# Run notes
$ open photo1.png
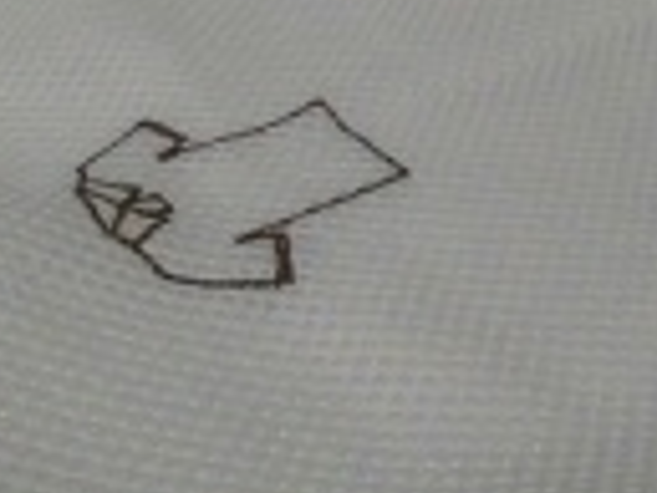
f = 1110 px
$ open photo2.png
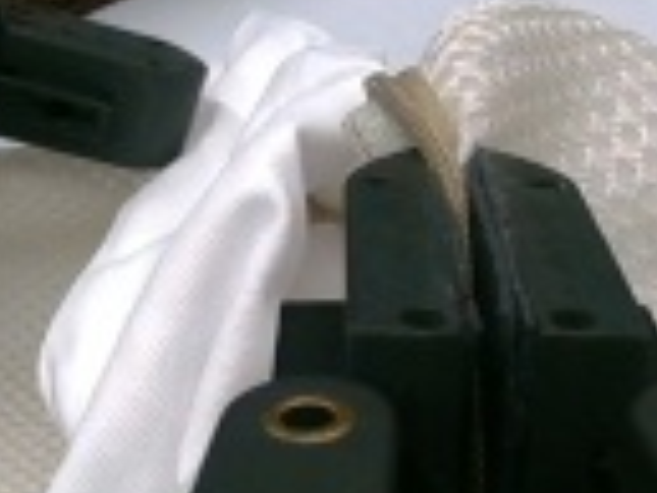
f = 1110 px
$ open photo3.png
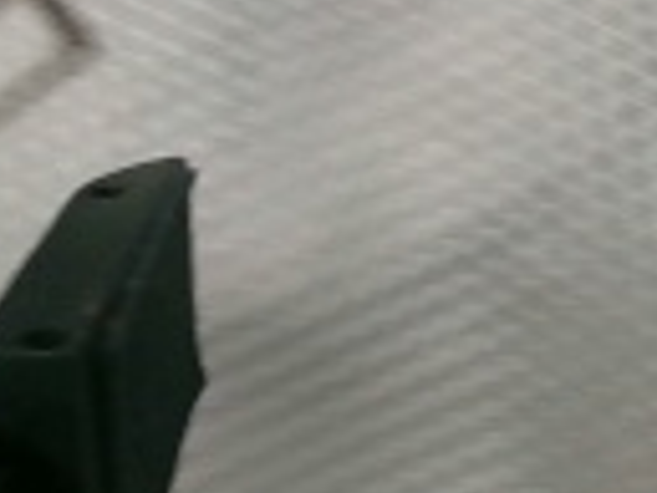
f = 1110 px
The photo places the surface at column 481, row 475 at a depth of 6.7 inches.
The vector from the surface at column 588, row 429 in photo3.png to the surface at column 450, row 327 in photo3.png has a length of 1.1 inches.
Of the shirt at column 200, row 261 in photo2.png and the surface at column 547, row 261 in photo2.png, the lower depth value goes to the surface at column 547, row 261 in photo2.png.
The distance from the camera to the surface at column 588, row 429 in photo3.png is 6.9 inches.
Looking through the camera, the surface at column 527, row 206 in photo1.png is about 9.1 inches away.
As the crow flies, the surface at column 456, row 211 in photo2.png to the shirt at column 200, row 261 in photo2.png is 2.6 inches.
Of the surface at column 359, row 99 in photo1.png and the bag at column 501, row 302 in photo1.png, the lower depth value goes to the bag at column 501, row 302 in photo1.png.
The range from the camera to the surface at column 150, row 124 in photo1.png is 9.8 inches.
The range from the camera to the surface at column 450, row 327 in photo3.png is 7.2 inches.
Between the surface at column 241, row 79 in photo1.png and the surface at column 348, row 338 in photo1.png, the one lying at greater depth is the surface at column 241, row 79 in photo1.png.
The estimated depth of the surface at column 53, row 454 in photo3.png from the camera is 2.9 inches.
